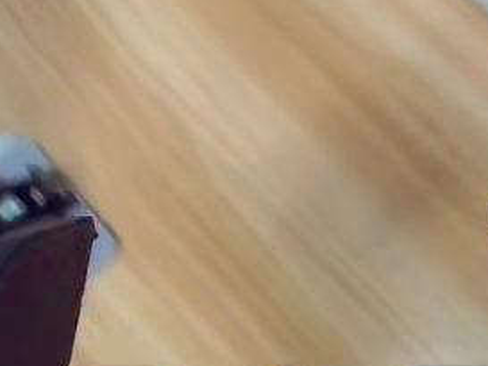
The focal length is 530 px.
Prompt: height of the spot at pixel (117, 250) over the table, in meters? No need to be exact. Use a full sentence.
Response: The spot at pixel (117, 250) is 0.00 m above the table.

